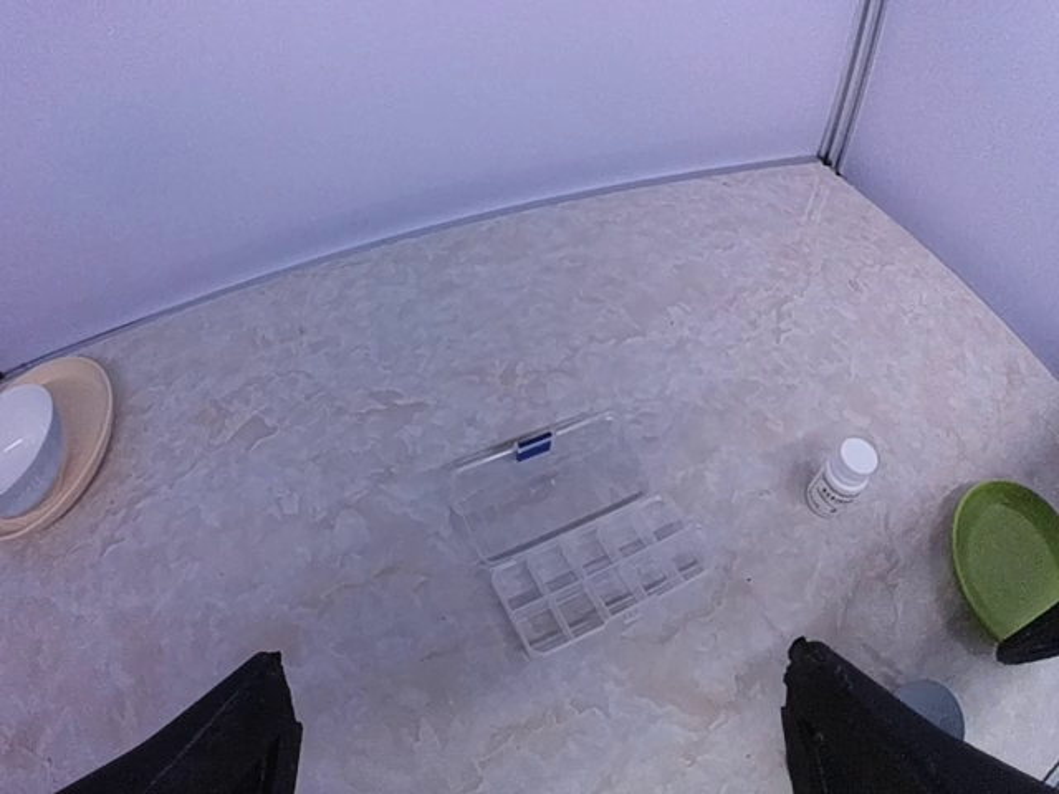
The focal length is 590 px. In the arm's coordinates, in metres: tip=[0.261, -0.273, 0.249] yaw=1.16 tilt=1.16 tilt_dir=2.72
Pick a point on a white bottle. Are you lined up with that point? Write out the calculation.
White bottle: at (851, 463)
Going straight down, the gripper lands at: (526, 772)
Gap right in the image ≈ 0.211 m
Gap up in the image ≈ 0.163 m
Image right, in the arm's axes = (cos(yaw), sin(yaw)) = (cos(1.16), sin(1.16)) = (0.399, 0.917)
Image up, in the arm's axes = (-sin(yaw), cos(yaw)) = (-0.917, 0.399)
Move = gap right * image right + gap up * image up = 0.211 * (0.399, 0.917) + 0.163 * (-0.917, 0.399) = (-0.065, 0.259) m
Target = tip + move = (0.261, -0.273) + (-0.065, 0.259) = (0.196, -0.014) m
Length of the move = sqrt((-0.065)^2 + 0.259^2) = 0.267 m
Lined up (within 0.02 m)? 0.267 >= 0.02, so no
